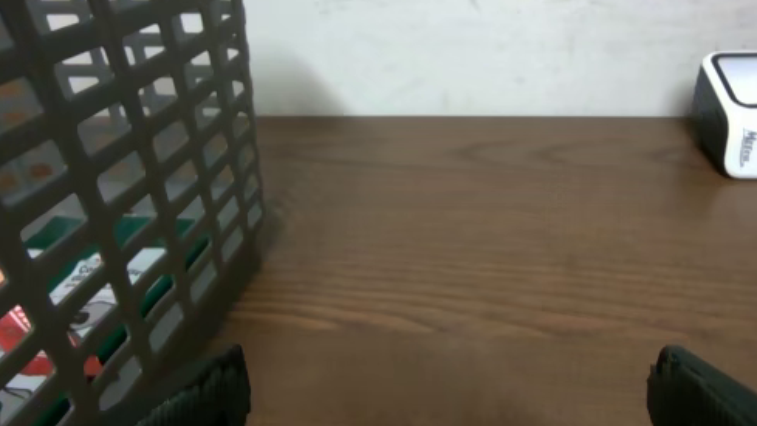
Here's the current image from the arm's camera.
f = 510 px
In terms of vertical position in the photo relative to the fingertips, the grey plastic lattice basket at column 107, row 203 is further up.
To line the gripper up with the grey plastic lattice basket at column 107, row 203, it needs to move 13.8 centimetres left.
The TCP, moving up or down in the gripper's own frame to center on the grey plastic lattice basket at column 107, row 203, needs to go 2.1 centimetres down.
